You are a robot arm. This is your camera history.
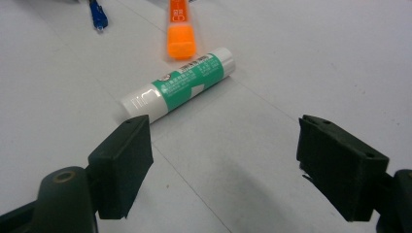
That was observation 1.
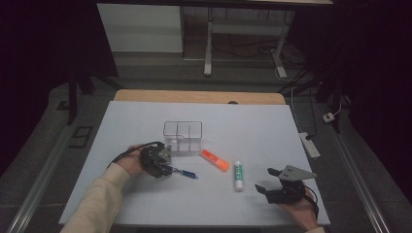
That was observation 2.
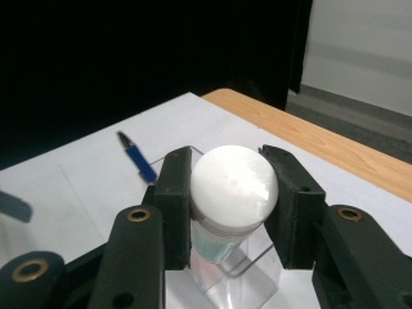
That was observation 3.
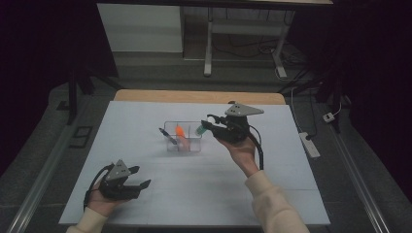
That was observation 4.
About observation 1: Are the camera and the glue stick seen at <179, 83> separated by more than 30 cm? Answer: No
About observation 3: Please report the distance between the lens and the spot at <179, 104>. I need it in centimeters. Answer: 56.5
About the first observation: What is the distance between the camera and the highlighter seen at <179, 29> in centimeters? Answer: 20.9
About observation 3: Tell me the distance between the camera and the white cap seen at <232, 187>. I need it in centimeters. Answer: 8.8
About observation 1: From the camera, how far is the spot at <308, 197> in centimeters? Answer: 12.9
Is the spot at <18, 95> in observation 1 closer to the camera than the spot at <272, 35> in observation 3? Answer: Yes
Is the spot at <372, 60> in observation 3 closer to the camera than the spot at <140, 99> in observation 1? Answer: No
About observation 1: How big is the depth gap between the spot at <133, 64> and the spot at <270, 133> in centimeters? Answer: 4.7
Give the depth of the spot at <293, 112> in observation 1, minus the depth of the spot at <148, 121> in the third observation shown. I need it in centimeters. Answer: -35.4
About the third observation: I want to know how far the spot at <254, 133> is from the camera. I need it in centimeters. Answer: 46.9
